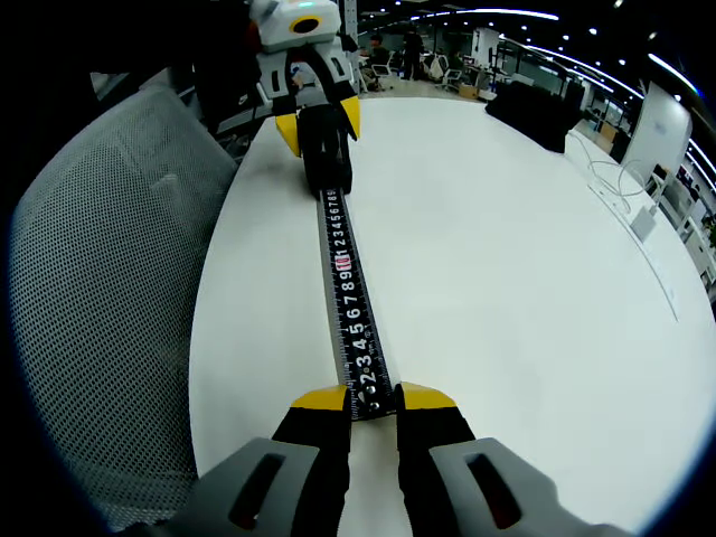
Depth comparison of the blade near column 344, row 270 and point column 233, row 200: the farther is point column 233, row 200.
Checking point column 263, row 165 against point column 394, row 331, the farther from the camera turns out to be point column 263, row 165.
Point column 534, row 216 sits 8 inches from the camera.
The camera's distance to point column 176, row 228 comes out to 7 inches.
